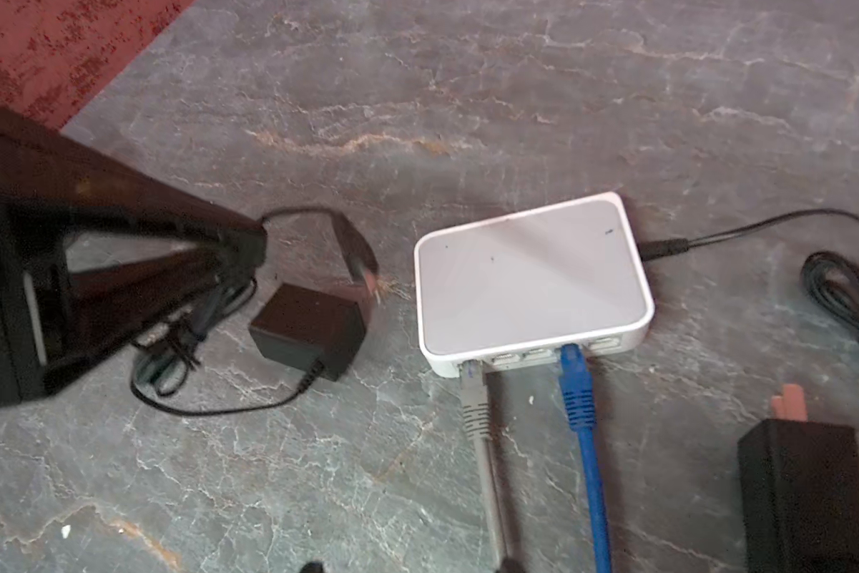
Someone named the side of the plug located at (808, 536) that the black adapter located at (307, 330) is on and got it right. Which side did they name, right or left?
Left
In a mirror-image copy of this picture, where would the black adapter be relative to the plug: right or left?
Right
